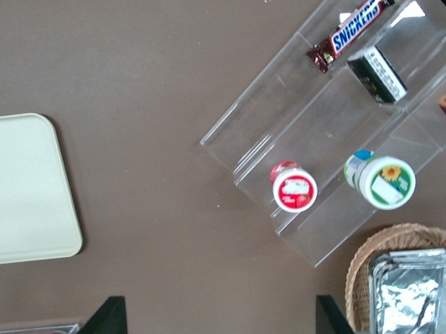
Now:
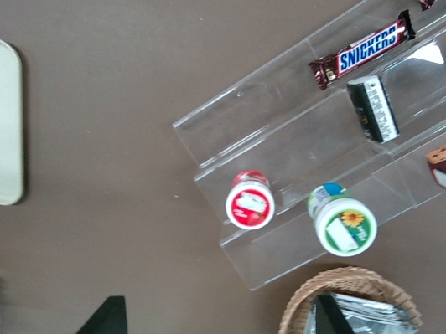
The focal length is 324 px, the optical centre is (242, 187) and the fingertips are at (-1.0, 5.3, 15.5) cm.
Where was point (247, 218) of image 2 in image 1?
[296, 202]
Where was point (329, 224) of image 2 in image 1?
[372, 183]
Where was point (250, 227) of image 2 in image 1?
[300, 209]
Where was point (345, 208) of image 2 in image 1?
[383, 166]
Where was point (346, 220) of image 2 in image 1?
[386, 176]
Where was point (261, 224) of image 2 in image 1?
[309, 204]
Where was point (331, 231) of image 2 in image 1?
[376, 189]
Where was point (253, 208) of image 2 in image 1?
[298, 191]
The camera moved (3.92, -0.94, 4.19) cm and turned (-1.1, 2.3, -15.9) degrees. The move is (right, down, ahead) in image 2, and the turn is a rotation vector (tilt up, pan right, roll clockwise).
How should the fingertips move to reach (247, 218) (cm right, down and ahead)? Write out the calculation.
Same point in image 1: (296, 202)
Lens distortion: small
With the camera's turn undone = (296, 202) rotated by (1.1, -2.3, 15.9) degrees = (278, 208)
Parallax in x = 278 - 247 = 31 px
Pixels from centre = 278 - 242 = 36 px
Depth = (focal length * move right - pixels from centre * move ahead) / parallax = (324 * 3.92 - 36 * 4.19) / 31 = (1270.08 - 150.84) / 31 = 1119.24 / 31 = 36.1 cm
Right of the camera = (x - centre x) * depth / focal length = (247 - 242) * 36.1 / 324 = 0.6 cm
Down from the camera = (y - centre y) * depth / focal length = (218 - 187) * 36.1 / 324 = 3.5 cm
Offset = (right, down, depth) - fingertips = (0.6, 3.5, 36.1) - (-1.0, 5.3, 15.5) = (1.6, -1.8, 20.6) cm
Between the fingers? no
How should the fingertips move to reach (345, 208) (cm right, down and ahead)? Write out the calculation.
Same point in image 1: (383, 166)
Lens distortion: small
With the camera's turn undone = (383, 166) rotated by (1.1, -2.3, 15.9) degrees = (369, 197)
Parallax in x = 369 - 345 = 24 px
Pixels from centre = 369 - 242 = 127 px
Depth = (focal length * move right - pixels from centre * move ahead) / parallax = (324 * 3.92 - 127 * 4.19) / 24 = (1270.08 - 532.13) / 24 = 737.95 / 24 = 30.7 cm
Right of the camera = (x - centre x) * depth / focal length = (345 - 242) * 30.7 / 324 = 9.8 cm
Down from the camera = (y - centre y) * depth / focal length = (208 - 187) * 30.7 / 324 = 2.0 cm
Offset = (right, down, depth) - fingertips = (9.8, 2.0, 30.7) - (-1.0, 5.3, 15.5) = (10.8, -3.3, 15.2) cm
Between the fingers? no
